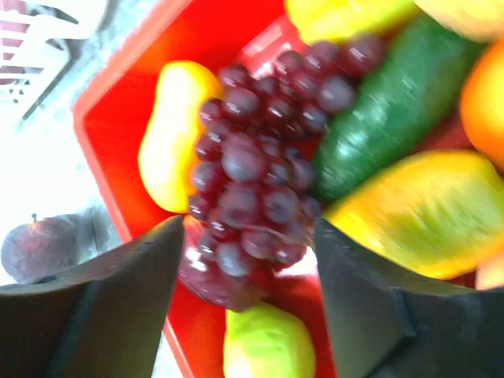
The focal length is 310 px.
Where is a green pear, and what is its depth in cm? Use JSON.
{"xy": [267, 346], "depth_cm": 21.0}
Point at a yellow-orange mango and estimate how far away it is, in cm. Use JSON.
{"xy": [418, 213], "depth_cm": 14.0}
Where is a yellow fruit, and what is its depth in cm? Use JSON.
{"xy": [170, 150], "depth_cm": 22.0}
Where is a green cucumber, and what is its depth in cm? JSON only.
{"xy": [386, 117], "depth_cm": 16.2}
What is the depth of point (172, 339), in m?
0.230
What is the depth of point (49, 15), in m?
0.284
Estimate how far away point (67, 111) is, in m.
0.377
